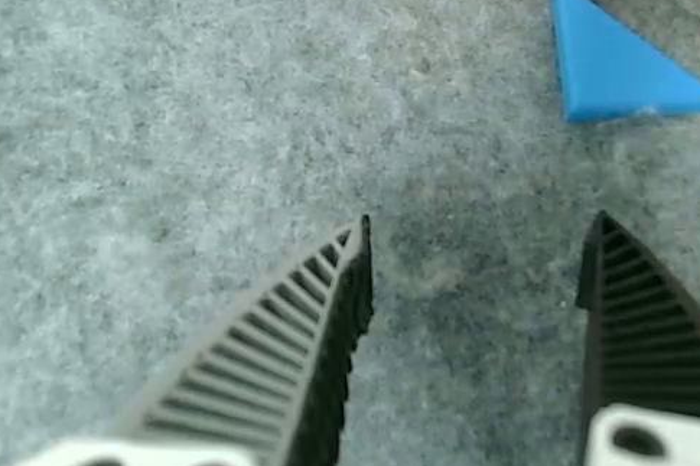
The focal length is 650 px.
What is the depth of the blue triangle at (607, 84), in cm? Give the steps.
Real span ≈ 2.3 cm
Edges: (580, 122), (641, 38)
Span in pixels = √((641 - 580)² + (122 - 38)²) = 104 px
Depth = focal length × real span / span in pixels = 650 × 2.3 / 104 = 14.4 cm
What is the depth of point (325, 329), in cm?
9.8
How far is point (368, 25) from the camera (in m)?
0.160
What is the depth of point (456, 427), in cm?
13.9
